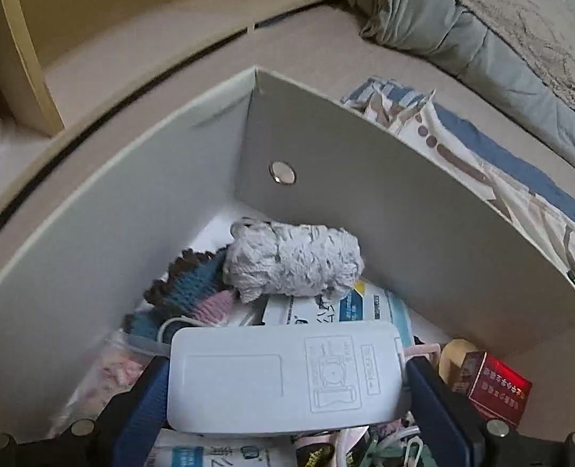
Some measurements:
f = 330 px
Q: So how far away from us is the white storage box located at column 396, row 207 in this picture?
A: ~7.1 in
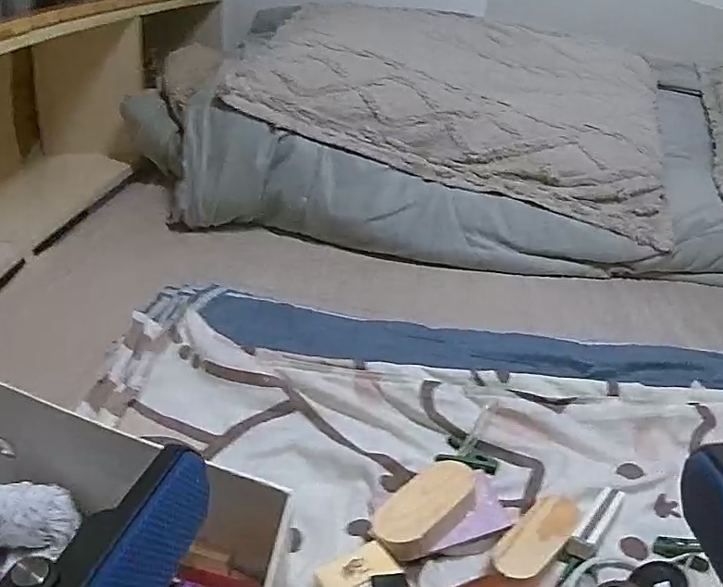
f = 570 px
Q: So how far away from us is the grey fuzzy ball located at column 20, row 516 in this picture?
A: ~11.9 in
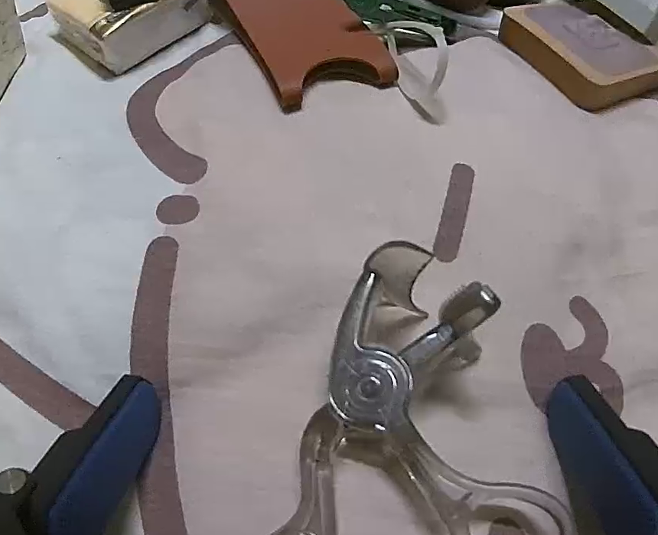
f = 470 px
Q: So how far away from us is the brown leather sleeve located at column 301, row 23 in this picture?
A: ~6.6 in
